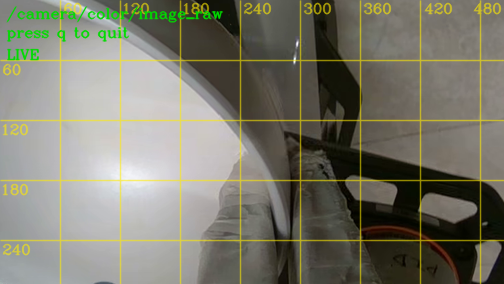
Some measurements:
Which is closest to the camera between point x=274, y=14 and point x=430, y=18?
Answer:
point x=274, y=14
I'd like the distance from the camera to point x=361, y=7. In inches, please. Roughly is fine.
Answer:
29
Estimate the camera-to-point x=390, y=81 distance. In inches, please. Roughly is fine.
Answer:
31
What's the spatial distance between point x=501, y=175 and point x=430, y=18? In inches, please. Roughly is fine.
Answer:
13
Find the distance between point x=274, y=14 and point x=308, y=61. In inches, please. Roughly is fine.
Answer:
3
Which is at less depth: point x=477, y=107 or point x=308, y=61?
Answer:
point x=308, y=61
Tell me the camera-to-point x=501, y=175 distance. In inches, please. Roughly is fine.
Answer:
32
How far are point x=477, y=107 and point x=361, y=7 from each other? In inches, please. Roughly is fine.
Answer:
10
